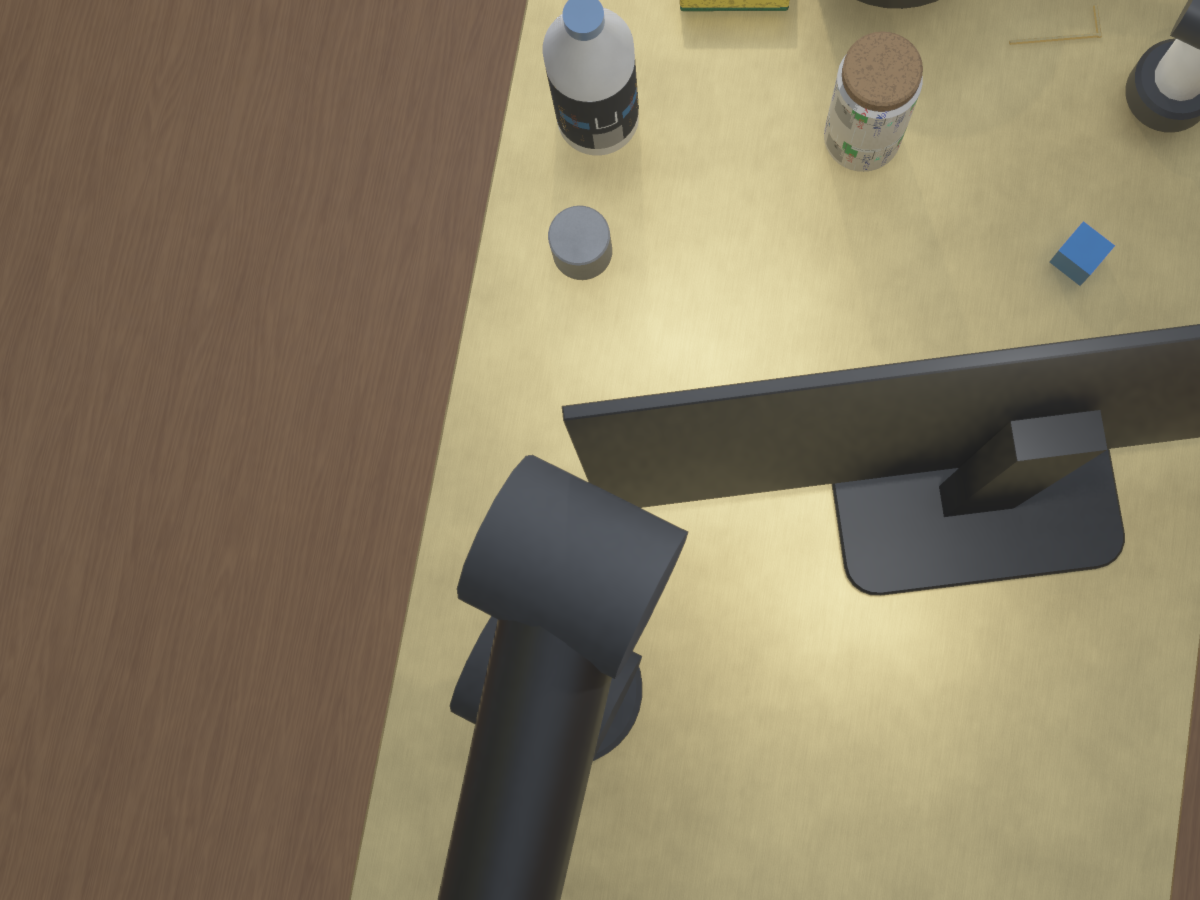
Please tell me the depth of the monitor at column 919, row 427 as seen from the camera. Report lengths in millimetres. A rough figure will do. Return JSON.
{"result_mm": 929}
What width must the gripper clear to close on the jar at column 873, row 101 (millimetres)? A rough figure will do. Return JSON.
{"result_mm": 61}
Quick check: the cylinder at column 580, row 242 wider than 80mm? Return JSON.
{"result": false}
